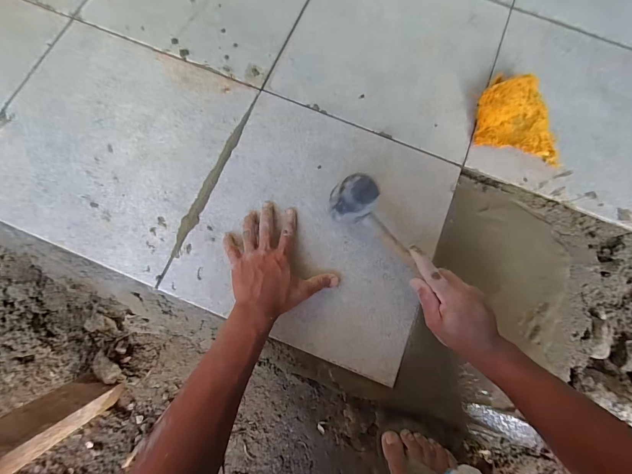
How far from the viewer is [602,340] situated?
508 millimetres

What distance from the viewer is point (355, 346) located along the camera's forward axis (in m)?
0.47

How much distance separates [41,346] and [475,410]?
28.24 inches

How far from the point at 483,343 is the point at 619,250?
40.5 cm

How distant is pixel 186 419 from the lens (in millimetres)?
306

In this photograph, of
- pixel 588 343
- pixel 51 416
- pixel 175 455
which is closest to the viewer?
pixel 175 455

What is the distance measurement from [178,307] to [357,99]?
19.46 inches

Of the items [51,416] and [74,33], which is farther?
[74,33]

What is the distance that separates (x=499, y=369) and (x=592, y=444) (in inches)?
3.77

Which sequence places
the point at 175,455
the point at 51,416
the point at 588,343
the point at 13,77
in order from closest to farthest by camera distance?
the point at 175,455, the point at 51,416, the point at 588,343, the point at 13,77

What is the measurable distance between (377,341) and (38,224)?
59.0 centimetres

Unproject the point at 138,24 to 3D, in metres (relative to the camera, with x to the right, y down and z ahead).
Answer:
(-0.356, -0.426, 0.598)

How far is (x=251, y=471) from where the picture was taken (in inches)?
19.41

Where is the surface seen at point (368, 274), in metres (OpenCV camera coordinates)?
(0.086, 0.062, 0.494)

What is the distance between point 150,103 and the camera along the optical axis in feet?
1.81

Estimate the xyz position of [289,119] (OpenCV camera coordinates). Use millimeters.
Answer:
(-48, -217, 549)

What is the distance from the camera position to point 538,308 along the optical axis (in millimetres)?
485

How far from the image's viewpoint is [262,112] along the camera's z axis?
1.813ft

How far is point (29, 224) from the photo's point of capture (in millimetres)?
497

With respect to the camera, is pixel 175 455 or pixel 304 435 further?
pixel 304 435

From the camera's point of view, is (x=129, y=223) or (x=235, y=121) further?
(x=235, y=121)

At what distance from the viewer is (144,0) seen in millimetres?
610

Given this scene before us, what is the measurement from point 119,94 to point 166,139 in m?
0.13
